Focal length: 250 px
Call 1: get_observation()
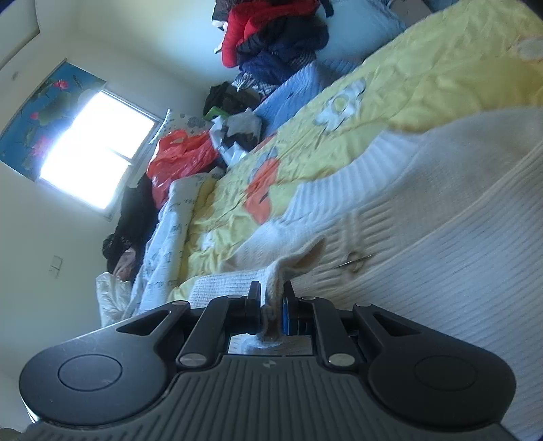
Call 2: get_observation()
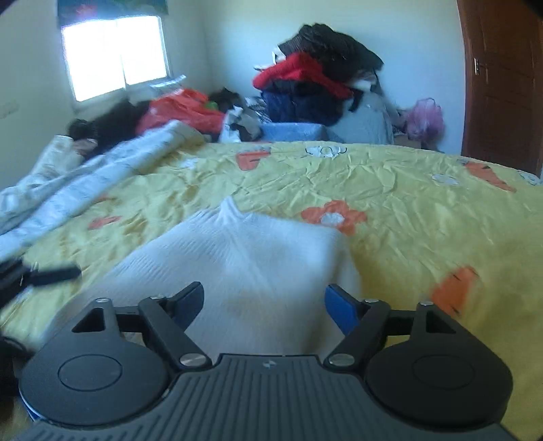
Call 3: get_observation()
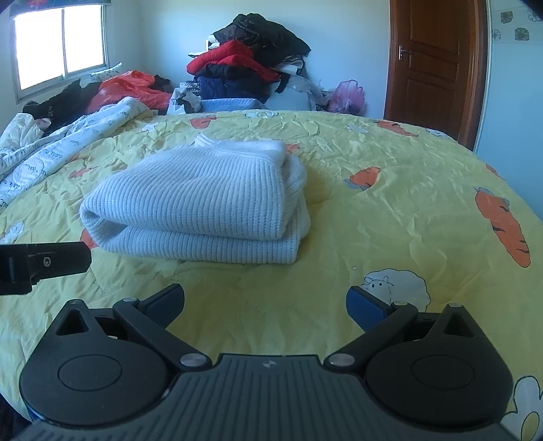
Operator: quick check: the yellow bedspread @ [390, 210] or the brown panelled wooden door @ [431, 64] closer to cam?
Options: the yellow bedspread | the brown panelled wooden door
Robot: the yellow bedspread
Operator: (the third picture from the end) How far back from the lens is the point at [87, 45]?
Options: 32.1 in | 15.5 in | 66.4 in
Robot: 66.4 in
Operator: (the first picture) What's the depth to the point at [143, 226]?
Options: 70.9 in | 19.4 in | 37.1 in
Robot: 37.1 in
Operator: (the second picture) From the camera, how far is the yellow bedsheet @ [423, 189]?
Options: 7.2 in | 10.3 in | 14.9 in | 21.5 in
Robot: 14.9 in
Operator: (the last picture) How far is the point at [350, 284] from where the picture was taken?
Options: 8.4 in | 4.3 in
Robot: 8.4 in
